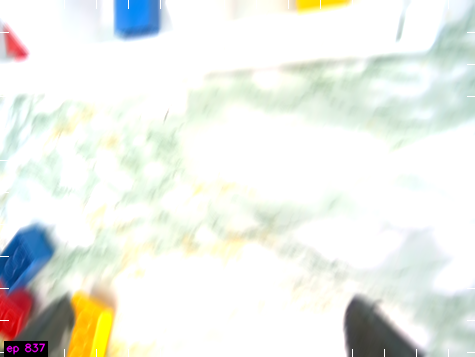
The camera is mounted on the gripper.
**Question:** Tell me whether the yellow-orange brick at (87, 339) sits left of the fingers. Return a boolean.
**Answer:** True

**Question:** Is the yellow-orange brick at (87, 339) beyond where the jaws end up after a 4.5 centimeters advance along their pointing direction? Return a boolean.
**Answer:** True

